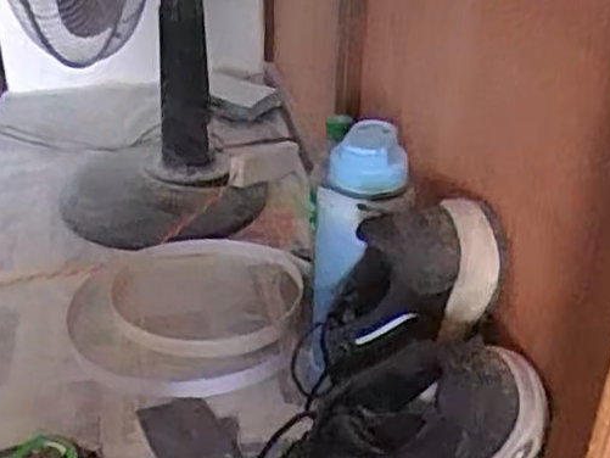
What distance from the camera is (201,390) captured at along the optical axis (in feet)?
2.765

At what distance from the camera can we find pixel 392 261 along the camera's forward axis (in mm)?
644

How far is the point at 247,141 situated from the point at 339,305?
698 mm

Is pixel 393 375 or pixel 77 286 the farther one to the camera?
pixel 77 286

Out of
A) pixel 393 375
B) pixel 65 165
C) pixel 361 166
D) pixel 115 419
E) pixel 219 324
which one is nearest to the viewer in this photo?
pixel 393 375

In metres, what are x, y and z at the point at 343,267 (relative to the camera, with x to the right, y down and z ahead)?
(0.033, 0.032, 0.694)

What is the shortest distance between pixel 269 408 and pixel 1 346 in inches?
12.42

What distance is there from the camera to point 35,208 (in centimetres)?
124.2

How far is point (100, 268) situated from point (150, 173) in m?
0.183

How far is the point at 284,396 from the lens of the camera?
846 millimetres

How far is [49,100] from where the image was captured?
1.503m

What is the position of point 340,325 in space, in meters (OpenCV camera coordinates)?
(0.028, 0.076, 0.648)

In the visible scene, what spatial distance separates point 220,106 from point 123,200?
29.7 cm

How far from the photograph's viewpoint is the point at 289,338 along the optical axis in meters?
0.898

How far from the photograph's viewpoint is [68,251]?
1.091 metres

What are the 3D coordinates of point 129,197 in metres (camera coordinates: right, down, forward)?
(-0.247, -0.044, 1.156)

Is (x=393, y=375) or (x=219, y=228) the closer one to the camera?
(x=393, y=375)

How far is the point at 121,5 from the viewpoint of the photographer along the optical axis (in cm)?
99.3

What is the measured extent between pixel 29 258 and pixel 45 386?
27.2 cm

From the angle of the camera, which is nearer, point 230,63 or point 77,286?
point 77,286

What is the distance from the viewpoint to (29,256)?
3.538ft

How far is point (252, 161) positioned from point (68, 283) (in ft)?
1.134

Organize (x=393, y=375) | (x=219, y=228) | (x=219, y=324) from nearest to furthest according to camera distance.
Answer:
(x=393, y=375), (x=219, y=324), (x=219, y=228)
